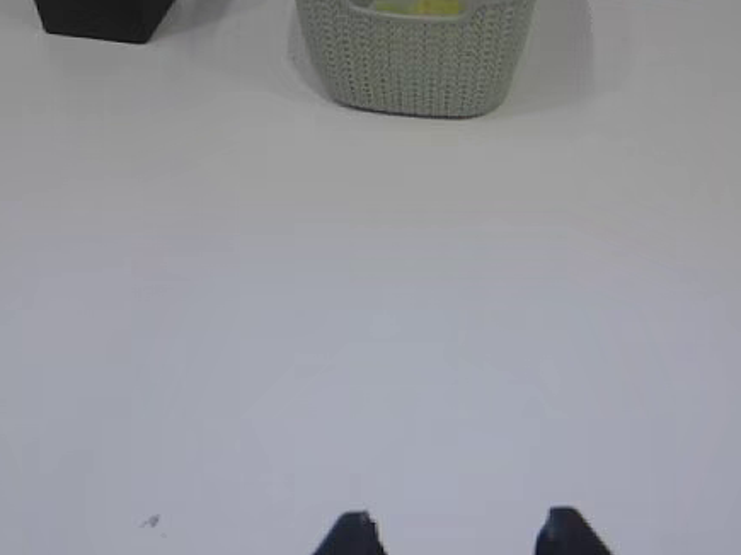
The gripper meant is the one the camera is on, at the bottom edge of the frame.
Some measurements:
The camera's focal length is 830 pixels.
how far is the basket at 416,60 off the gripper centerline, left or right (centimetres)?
1.4 cm to the left
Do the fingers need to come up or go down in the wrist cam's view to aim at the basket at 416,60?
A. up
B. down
A
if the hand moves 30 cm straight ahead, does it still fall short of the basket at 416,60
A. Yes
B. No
A
